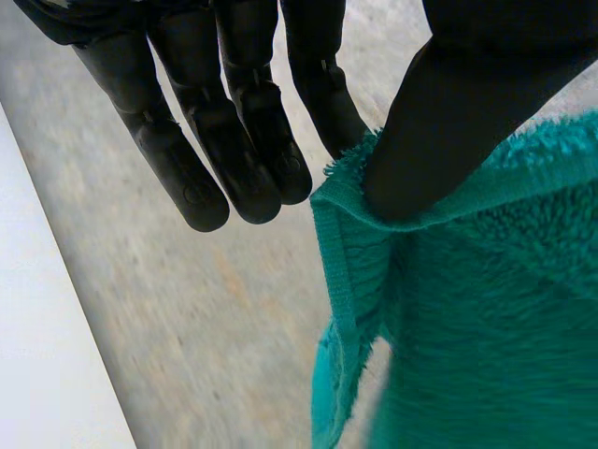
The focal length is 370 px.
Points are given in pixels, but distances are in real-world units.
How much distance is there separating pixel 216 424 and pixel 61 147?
571 mm

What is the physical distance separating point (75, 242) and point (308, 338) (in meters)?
0.432

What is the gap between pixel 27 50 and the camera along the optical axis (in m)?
0.771

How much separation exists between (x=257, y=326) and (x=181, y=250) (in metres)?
0.174

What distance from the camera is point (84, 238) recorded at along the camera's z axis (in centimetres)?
62.1

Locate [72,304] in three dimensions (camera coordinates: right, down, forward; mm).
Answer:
(-360, 122, 575)

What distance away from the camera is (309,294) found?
517 mm

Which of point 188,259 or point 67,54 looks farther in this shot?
point 67,54

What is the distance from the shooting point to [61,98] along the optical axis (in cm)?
71.9

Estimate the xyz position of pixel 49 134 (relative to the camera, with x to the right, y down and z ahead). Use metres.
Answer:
(-0.481, -0.180, 0.700)

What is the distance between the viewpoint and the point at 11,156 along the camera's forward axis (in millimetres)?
675

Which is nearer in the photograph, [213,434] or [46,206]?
[213,434]

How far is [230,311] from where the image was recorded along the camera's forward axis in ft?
1.757

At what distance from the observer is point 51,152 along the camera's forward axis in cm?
68.7

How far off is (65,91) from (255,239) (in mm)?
518

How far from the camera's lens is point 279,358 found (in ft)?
1.655

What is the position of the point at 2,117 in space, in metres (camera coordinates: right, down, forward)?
(-0.588, -0.218, 0.719)

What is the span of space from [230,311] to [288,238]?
0.136 meters

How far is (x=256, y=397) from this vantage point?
0.498 metres

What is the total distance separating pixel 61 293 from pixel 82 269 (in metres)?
0.047
